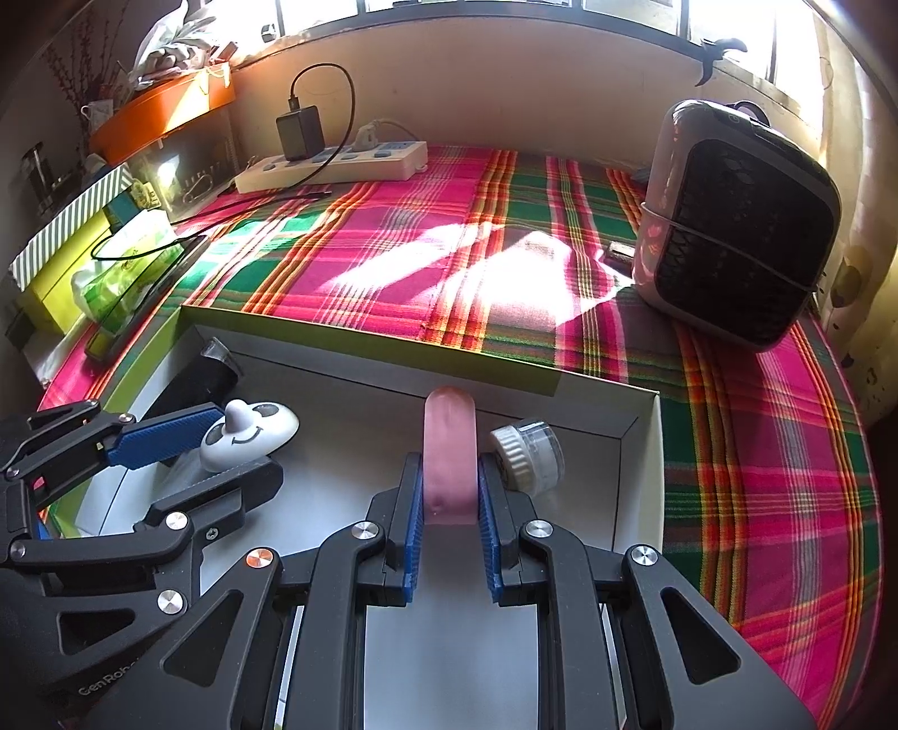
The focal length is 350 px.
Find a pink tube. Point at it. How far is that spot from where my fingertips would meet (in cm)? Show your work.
Where the fingertips would meet: at (449, 471), depth ≈ 12.9 cm
Pink tube: at (450, 450), depth ≈ 11.0 cm
Ahead = object depth - fingertip depth = 11.0 - 12.9 = -1.9 cm
Right of the fingertips ≈ 0.0 cm
Down from the fingertips ≈ -1.3 cm
Straight-line distance = √(ahead² + right² + down²) = √((-1.9)² + 0.0² + (-1.3)²) = 2.3 cm
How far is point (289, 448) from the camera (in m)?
0.137
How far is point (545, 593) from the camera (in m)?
0.064
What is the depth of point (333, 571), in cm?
6.3
